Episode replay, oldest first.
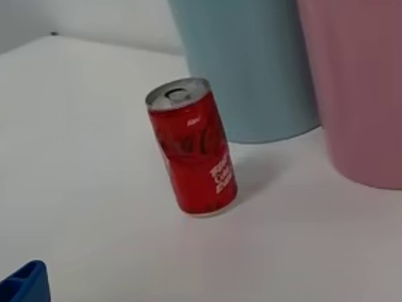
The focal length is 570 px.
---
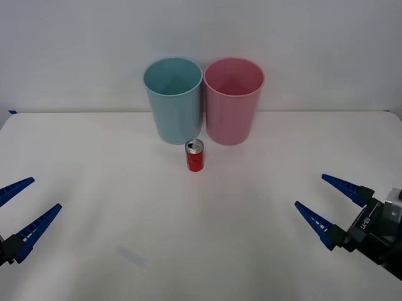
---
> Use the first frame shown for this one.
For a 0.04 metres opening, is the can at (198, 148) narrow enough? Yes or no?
No
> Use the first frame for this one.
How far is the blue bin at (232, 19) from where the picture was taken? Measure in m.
Around 0.498 metres.
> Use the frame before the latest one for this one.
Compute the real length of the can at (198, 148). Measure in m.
About 0.110 metres.
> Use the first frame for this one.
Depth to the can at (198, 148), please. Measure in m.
Looks like 0.436 metres.
